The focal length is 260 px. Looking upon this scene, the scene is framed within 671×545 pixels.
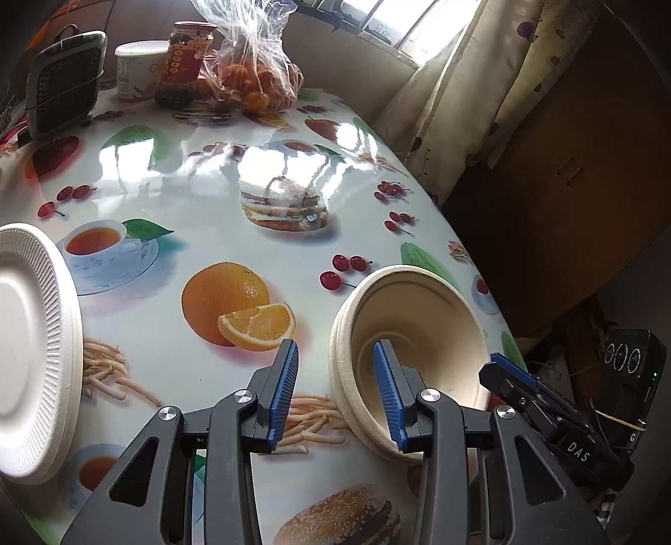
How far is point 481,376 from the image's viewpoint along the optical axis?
6.02 inches

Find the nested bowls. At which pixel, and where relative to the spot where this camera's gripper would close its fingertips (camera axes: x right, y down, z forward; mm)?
[416, 331], offset (68, 7, 72)

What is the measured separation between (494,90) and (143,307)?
0.754 metres

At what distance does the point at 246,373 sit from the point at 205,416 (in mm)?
84

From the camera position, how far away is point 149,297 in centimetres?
14.1

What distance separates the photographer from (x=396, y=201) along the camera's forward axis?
1.183 ft

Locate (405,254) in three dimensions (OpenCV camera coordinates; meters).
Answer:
(0.086, -0.033, 0.302)

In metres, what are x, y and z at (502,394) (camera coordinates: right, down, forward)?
(0.116, 0.078, 0.138)

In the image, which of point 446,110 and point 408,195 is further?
point 446,110

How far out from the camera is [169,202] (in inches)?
7.24

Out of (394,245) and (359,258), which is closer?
(359,258)

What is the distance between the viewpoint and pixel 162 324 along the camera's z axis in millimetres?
138

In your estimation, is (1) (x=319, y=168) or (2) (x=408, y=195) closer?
(1) (x=319, y=168)

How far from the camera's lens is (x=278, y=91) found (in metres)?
0.319

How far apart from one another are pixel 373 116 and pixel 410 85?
0.170 m

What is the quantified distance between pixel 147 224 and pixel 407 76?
823 mm

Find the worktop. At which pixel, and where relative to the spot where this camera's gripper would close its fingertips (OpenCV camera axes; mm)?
[175,369], offset (-96, 19, -1)

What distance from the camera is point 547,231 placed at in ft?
2.230

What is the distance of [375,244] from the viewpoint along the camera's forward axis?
0.936 ft
